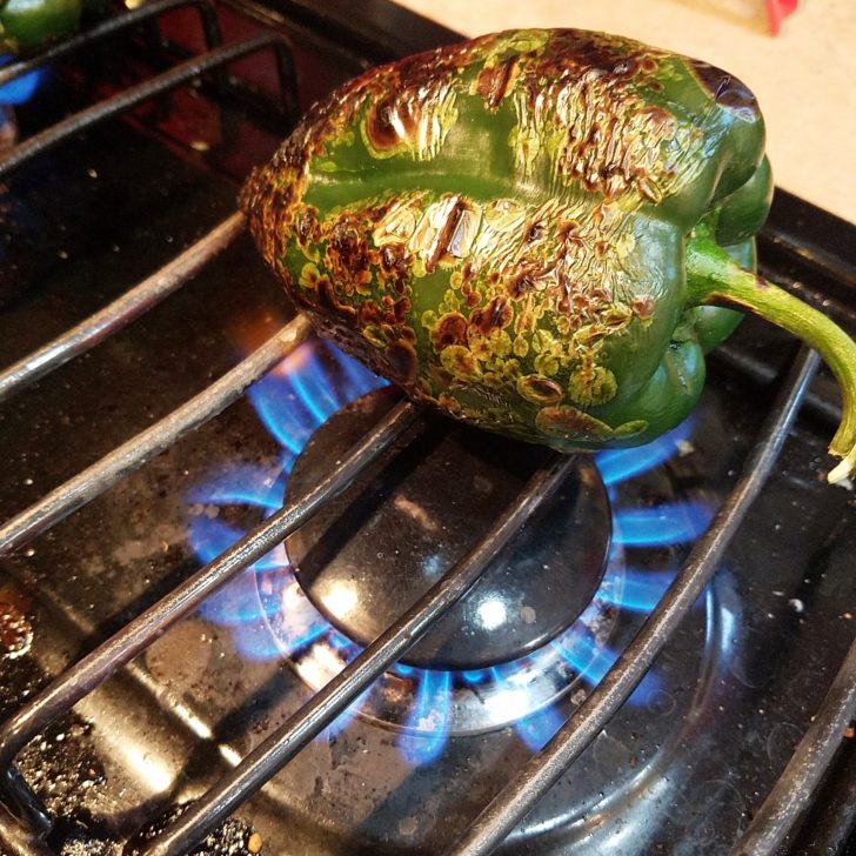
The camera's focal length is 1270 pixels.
A gripper closing on the burner cap at (440, 533) needs an opening of about 7.3 cm.
Between the burner cap at (440, 533) and the grate bar at (648, 635), the lens is nearest to the grate bar.
Measured end to end, the gas burner at (434, 526) is approximately 10.8 cm.
The scene depth at the gas burner at (434, 526) is 29.3 cm.
